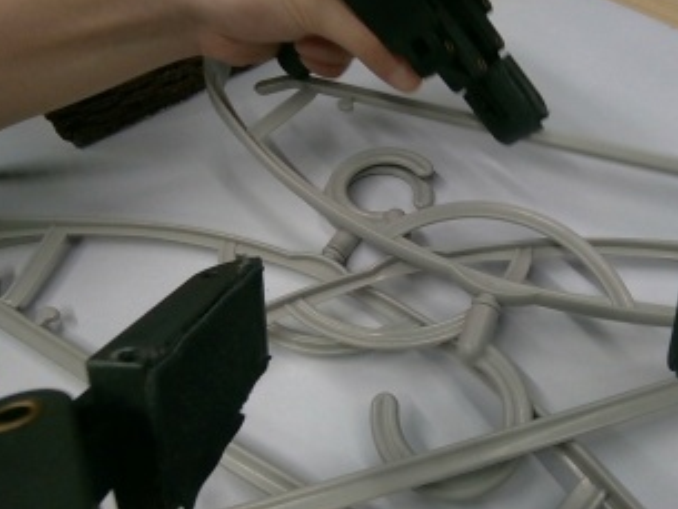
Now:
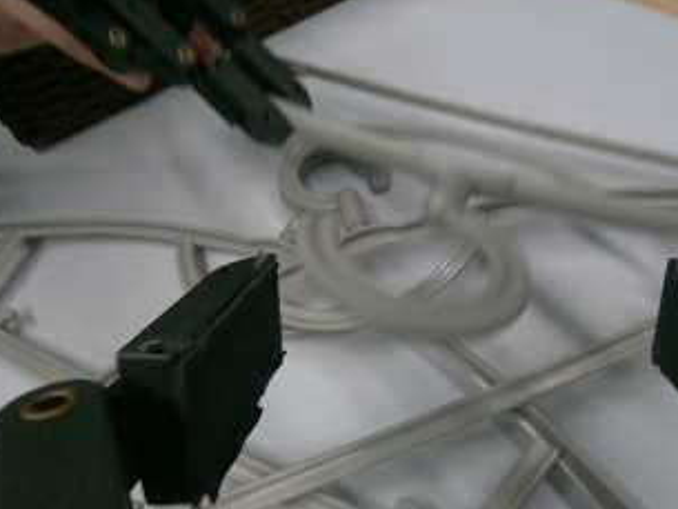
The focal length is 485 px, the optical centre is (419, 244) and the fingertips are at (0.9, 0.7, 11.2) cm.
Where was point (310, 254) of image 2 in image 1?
[351, 271]
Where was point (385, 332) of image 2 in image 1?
[427, 353]
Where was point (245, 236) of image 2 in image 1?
[287, 249]
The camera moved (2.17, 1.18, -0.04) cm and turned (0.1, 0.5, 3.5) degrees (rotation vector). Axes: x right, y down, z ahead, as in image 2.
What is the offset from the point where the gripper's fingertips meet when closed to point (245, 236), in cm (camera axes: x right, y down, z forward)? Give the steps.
In image 1: (287, 249)
Lens distortion: small
With the camera's turn undone = (287, 249) rotated by (-0.1, -0.5, -3.5) degrees = (283, 258)
Disparity in x = 283 - 245 = 38 px
Pixels from centre = 283 - 419 = -136 px
Depth = (focal length * move right - pixels from centre * move ahead) / disparity = (485 * 2.17 - (-136) * (-0.04)) / 38 = (1052.45 - 5.44) / 38 = 1047.01 / 38 = 27.6 cm
Right of the camera = (x - centre x) * depth / focal length = (245 - 419) * 27.6 / 485 = -9.9 cm
Down from the camera = (y - centre y) * depth / focal length = (236 - 244) * 27.6 / 485 = -0.5 cm
Offset = (right, down, depth) - fingertips = (-9.9, -0.5, 27.6) - (0.9, 0.7, 11.2) = (-10.8, -1.2, 16.4) cm
Between the fingers? no
